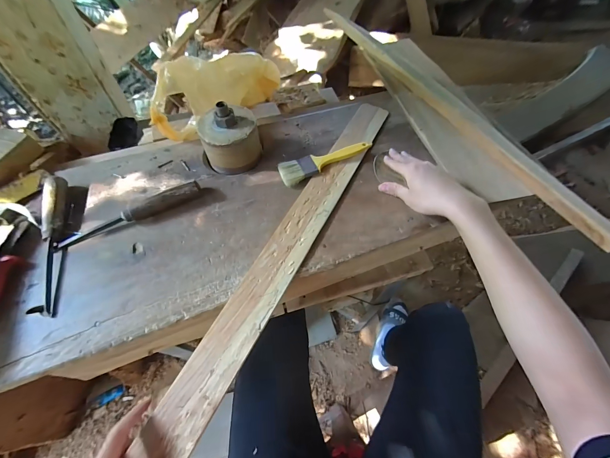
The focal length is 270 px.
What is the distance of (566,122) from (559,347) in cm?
189.4

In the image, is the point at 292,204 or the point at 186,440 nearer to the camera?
the point at 186,440

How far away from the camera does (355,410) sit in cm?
95.5

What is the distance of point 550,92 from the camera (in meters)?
1.533

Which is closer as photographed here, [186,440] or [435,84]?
[186,440]

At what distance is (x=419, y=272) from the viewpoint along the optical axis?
1.702ft

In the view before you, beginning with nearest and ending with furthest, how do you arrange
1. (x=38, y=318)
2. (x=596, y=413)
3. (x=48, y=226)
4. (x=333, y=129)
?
(x=596, y=413) < (x=38, y=318) < (x=48, y=226) < (x=333, y=129)

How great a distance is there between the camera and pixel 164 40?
1.595 m

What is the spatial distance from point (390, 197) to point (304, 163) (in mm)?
165

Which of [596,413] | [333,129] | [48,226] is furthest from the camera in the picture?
[333,129]

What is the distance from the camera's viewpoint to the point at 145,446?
30.4cm

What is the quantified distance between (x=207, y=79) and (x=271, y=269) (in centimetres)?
38.6

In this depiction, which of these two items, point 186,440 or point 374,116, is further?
point 374,116

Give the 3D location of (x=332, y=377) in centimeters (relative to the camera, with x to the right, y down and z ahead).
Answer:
(10.0, 54.6, 100.8)

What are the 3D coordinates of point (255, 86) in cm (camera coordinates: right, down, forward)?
(-10.7, -30.7, 59.3)

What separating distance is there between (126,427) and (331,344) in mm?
842

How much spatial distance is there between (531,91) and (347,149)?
1.842 metres

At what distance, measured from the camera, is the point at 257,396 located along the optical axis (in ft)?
1.556

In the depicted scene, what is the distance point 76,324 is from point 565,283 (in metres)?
1.522

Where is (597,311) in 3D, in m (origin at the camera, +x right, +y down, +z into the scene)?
(1.129, 0.318, 1.059)

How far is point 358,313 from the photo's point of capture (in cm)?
91.6

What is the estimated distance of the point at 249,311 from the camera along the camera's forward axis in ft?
1.239

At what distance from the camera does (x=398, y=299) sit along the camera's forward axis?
1126 mm
